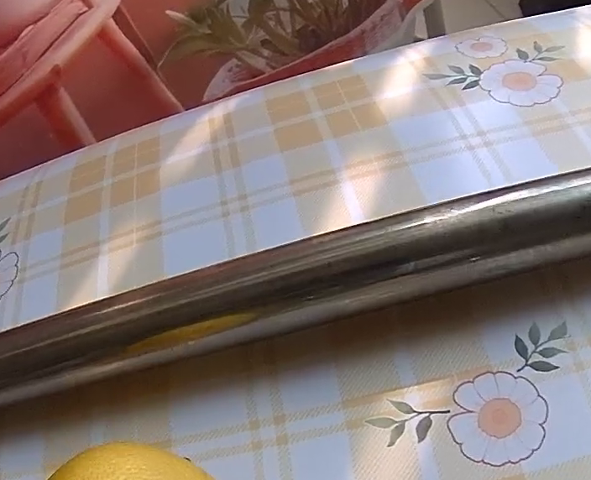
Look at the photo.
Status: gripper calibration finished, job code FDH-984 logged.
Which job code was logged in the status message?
The job code logged was FDH-984.
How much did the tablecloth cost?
Can't tell from a photo.
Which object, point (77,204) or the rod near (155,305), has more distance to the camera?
point (77,204)
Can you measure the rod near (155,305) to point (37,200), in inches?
5.6
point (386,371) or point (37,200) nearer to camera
point (386,371)
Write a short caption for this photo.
A shiny metal tube lies across a sunlit checked tablecloth with a floral print.
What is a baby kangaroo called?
A joey.
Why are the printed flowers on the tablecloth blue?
The printed flowers aren't blue; they have white petals with peach-coloured centres.
